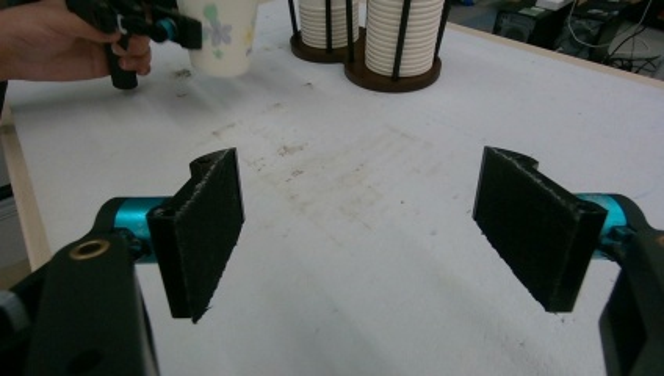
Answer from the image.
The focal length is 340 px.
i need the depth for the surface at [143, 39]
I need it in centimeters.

33

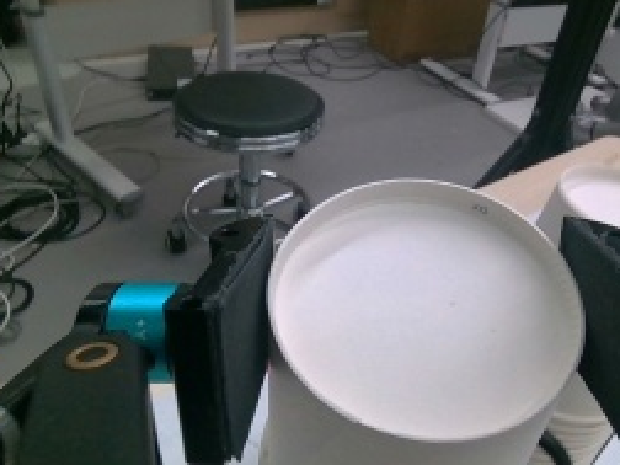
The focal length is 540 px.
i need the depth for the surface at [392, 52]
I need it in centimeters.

255

